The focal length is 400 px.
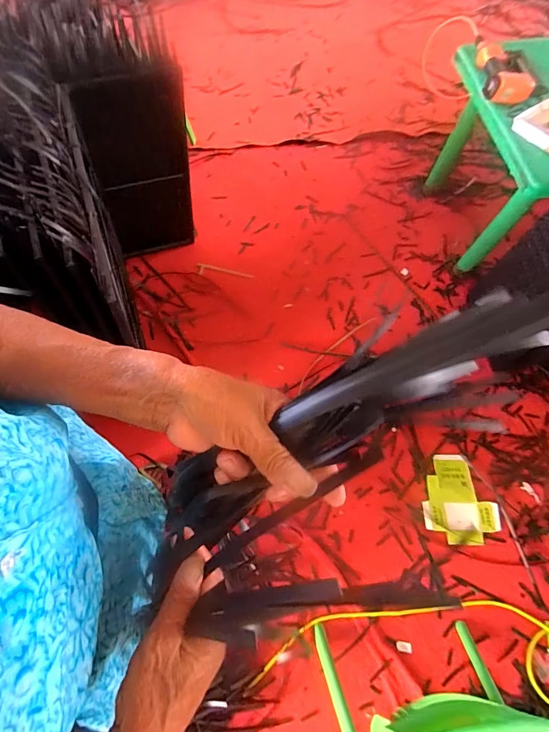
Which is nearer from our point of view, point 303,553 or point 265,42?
point 303,553

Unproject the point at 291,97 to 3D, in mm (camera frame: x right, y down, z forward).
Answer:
(59, -1248, 1882)

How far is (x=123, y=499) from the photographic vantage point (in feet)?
1.08

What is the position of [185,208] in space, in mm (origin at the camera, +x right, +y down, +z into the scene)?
(-325, -553, 1378)

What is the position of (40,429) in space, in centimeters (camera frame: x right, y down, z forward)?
(-15.2, 4.0, 24.0)

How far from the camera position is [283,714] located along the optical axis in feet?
3.11

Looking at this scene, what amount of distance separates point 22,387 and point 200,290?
1.24 meters

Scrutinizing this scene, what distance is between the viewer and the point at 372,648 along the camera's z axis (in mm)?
1030

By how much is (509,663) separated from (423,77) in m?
2.25

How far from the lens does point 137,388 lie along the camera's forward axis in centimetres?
25.7

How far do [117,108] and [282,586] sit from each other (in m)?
1.28

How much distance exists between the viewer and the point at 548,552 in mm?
1171

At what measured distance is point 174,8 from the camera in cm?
214.6

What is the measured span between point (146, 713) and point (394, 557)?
102.6cm

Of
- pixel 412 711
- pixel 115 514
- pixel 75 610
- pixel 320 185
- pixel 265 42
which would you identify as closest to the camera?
pixel 75 610

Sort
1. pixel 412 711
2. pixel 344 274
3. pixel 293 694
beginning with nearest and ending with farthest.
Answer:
pixel 412 711
pixel 293 694
pixel 344 274

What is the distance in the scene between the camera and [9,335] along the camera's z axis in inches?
9.99

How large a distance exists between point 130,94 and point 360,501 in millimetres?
1237

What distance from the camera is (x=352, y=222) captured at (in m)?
1.59

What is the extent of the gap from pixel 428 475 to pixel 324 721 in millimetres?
665

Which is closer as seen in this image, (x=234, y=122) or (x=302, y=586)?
(x=302, y=586)

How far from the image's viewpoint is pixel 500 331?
0.734ft

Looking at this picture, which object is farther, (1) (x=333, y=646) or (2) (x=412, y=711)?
(1) (x=333, y=646)
